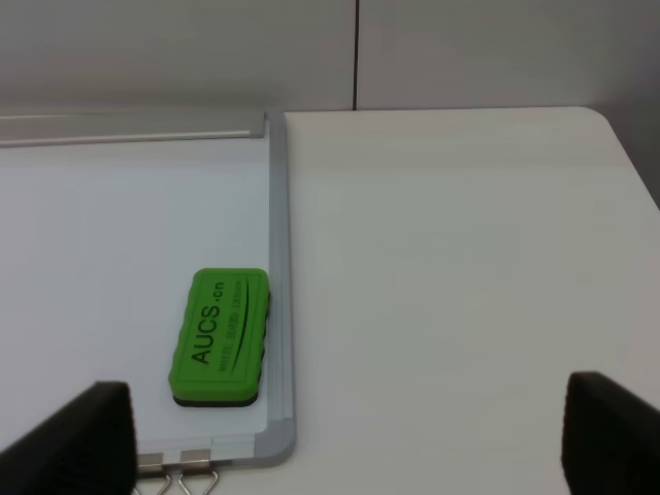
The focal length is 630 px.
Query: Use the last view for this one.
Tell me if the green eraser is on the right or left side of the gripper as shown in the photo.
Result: Left
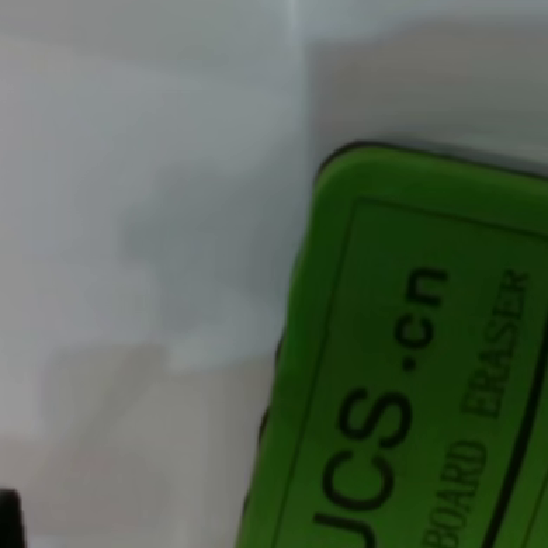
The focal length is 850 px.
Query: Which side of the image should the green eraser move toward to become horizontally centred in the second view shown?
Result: Left
